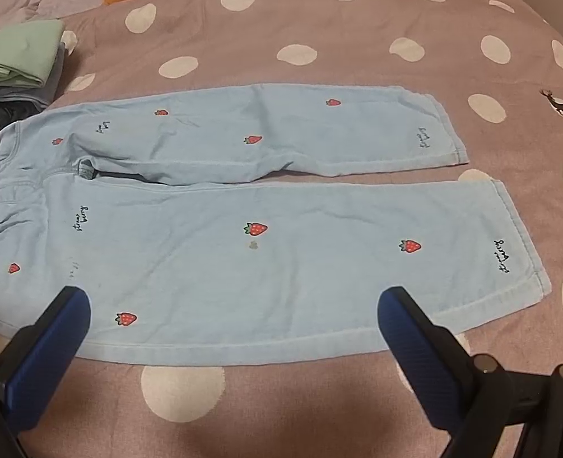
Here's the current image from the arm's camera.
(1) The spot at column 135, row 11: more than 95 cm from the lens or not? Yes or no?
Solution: No.
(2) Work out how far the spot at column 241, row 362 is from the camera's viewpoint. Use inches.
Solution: 10.0 in.
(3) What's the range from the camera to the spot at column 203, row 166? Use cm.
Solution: 35.8 cm.
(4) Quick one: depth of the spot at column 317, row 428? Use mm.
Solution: 226 mm.
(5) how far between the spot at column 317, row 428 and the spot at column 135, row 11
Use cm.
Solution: 73.5 cm.
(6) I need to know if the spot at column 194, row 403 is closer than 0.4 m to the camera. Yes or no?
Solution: Yes.
